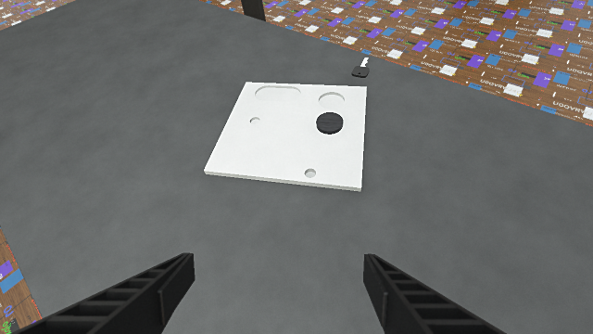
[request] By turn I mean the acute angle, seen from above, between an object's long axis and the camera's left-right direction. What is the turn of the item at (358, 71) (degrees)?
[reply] 65
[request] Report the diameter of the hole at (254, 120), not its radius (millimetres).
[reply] 15
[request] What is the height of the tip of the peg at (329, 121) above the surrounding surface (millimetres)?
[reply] 6
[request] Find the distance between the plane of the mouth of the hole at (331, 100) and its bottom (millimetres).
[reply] 5
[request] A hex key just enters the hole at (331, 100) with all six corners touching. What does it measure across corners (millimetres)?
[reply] 39
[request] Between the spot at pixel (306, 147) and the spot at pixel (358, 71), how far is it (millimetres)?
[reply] 186
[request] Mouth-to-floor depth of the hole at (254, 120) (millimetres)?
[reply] 5
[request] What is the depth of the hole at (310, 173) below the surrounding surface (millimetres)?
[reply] 7
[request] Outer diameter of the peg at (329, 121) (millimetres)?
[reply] 37
